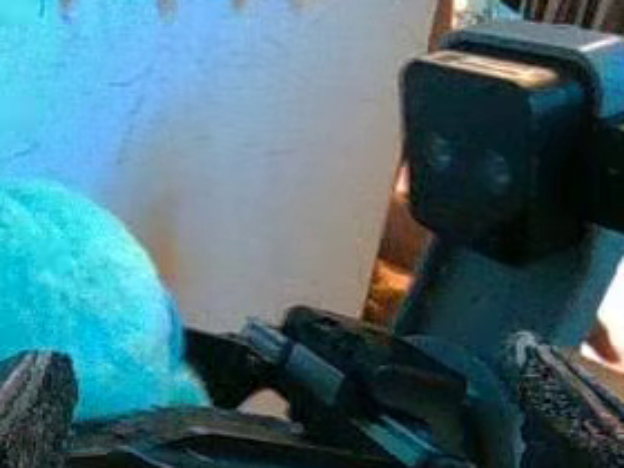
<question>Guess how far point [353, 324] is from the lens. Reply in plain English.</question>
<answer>The depth is 20.6 centimetres.</answer>
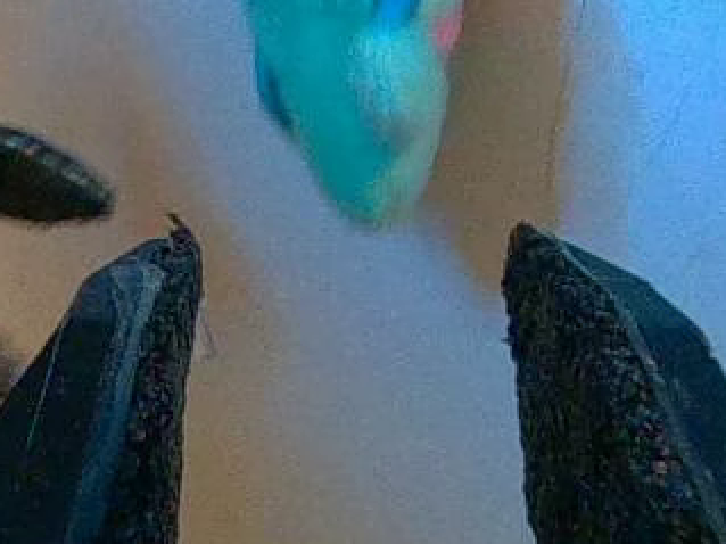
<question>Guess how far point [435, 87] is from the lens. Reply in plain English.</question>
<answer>The depth is 17.8 centimetres.</answer>
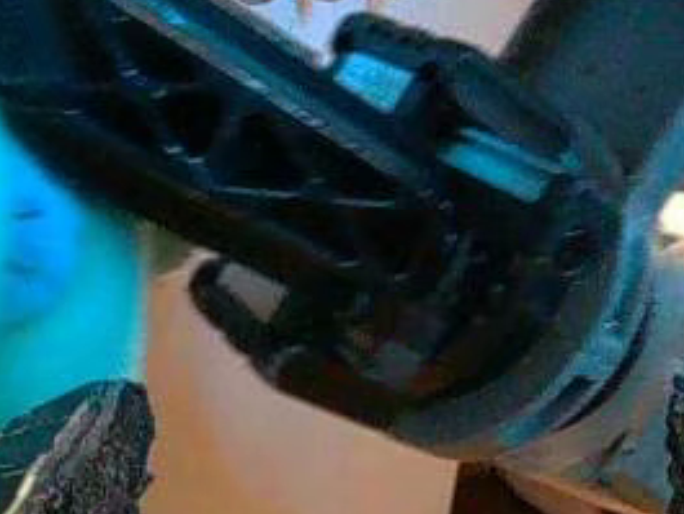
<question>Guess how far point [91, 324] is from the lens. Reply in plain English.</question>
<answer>The depth is 12.2 centimetres.</answer>
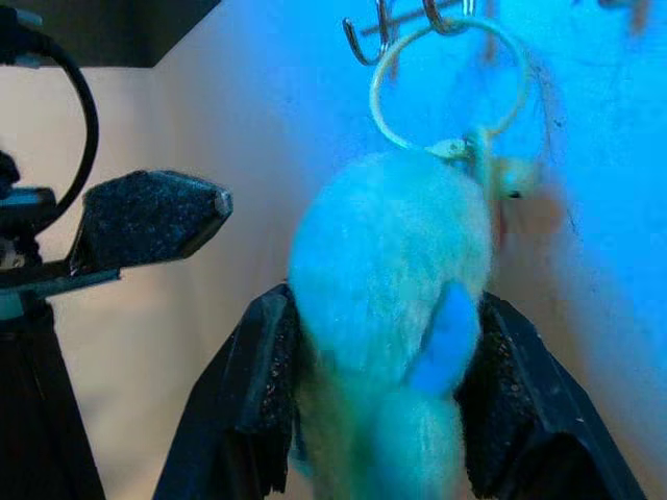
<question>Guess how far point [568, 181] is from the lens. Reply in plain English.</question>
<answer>The depth is 11.0 centimetres.</answer>
